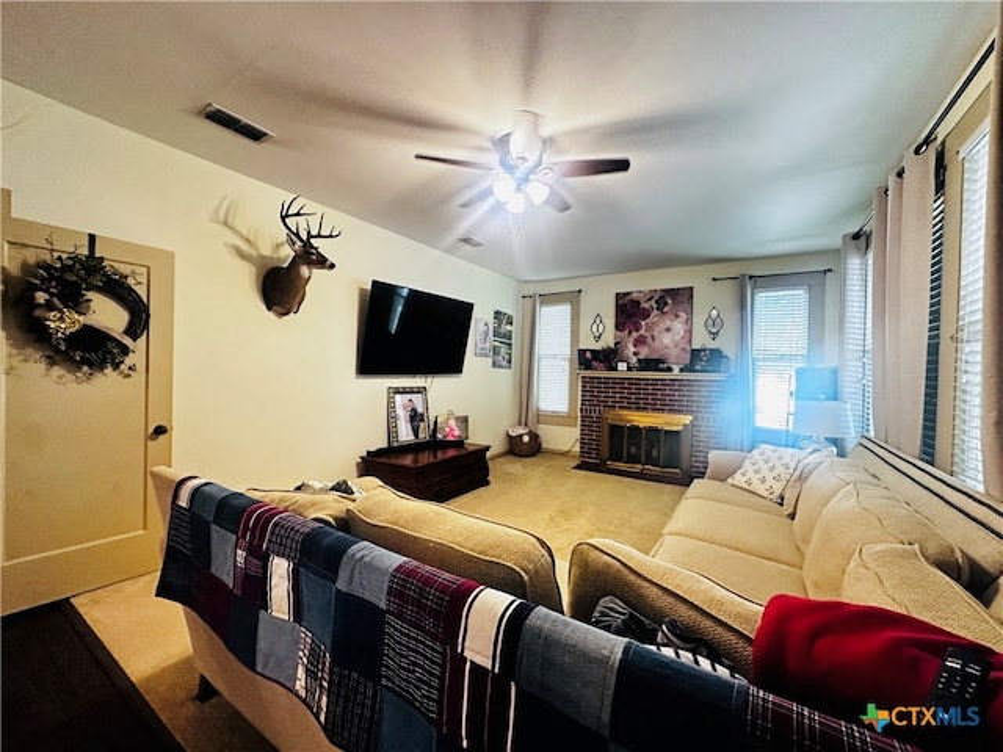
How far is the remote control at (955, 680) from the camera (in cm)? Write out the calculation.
Edges: (934, 681), (989, 681)
True span across the line of sight ≈ 7.2 cm
Span in the image = 989 - 934 = 55 px
Focal length ≈ 390 px
Distance = focal length × true span / span in the image = 390 × 7.2 / 55 = 51.1 cm
